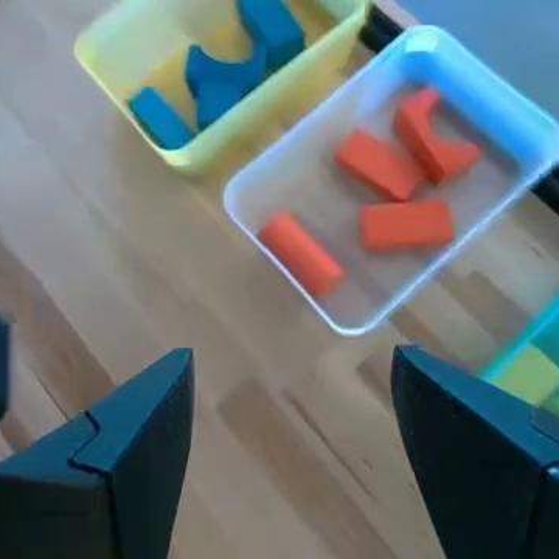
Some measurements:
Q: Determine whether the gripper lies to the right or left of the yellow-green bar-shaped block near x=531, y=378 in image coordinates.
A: Left
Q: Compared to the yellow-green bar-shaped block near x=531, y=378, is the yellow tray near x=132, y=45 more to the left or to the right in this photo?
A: Left
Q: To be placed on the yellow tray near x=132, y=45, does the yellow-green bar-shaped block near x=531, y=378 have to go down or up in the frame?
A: Up
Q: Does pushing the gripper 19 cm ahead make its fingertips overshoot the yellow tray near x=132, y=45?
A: No
